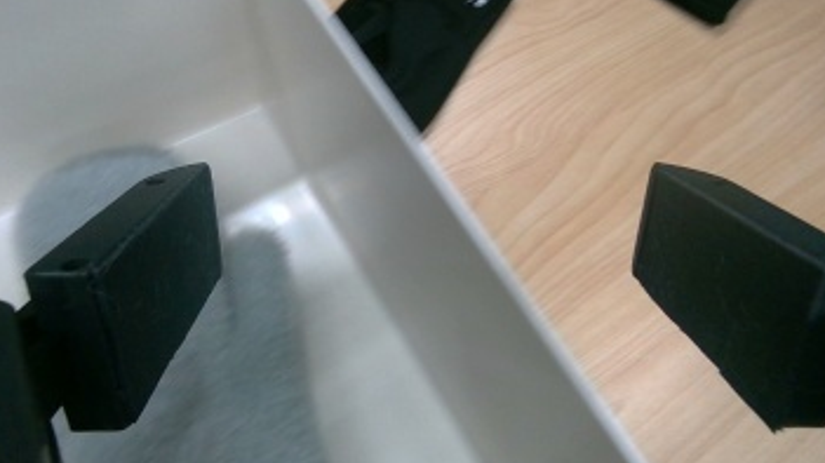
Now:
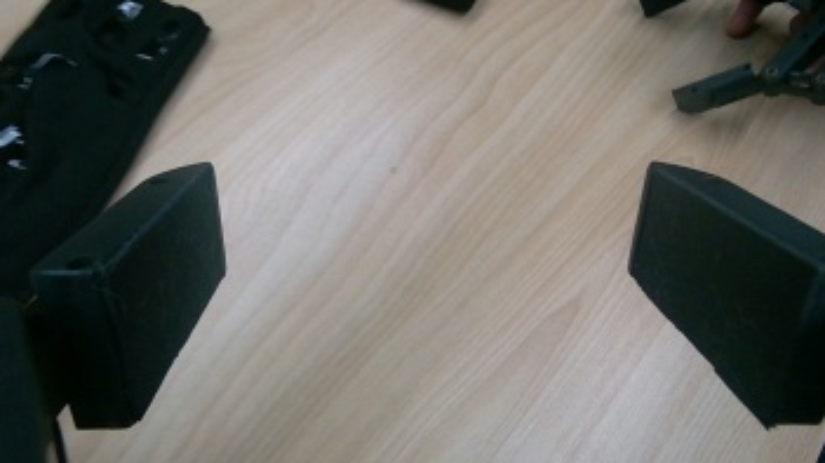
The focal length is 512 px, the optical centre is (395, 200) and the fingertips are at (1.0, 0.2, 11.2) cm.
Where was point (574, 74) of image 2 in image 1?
[803, 96]
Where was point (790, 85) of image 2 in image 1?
out of view
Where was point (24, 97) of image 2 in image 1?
[389, 14]
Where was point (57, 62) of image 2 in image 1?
out of view
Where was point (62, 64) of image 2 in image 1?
out of view
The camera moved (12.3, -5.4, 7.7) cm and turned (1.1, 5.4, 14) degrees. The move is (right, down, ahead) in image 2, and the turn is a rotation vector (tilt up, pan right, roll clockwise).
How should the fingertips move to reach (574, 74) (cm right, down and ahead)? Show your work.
Same point in image 1: (803, 96)
Lens distortion: small
Corrected for the turn = (803, 96) rotated by (-1.1, -5.4, -14) degrees = (695, 29)
Disparity in x = 695 - 574 = 121 px
Pixels from centre = 695 - 395 = 300 px
Depth = (focal length * move right - pixels from centre * move ahead) / disparity = (512 * 12.3 - 300 * 7.7) / 121 = (6297.6 - 2310) / 121 = 3987.6 / 121 = 33.0 cm
Right of the camera = (x - centre x) * depth / focal length = (574 - 395) * 33.0 / 512 = 11.5 cm
Down from the camera = (y - centre y) * depth / focal length = (74 - 200) * 33.0 / 512 = -8.1 cm
From the fingertips = (right, down, depth) - fingertips = (11.5, -8.1, 33.0) - (1.0, 0.2, 11.2) = (10.5, -8.3, 21.8) cm
Between the fingers? no
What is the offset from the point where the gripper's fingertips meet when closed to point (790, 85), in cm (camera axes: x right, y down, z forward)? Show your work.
Same point in image 1: out of view, so can't triangulate
Estimated depth ~ 26.8 cm
Right of the camera ~ 21.0 cm
Down from the camera ~ -6.1 cm
From the fingertips = (right, down, depth) - fingertips = (21.0, -6.1, 26.8) - (1.0, 0.2, 11.2) = (20.0, -6.3, 15.6) cm
Between the fingers? no
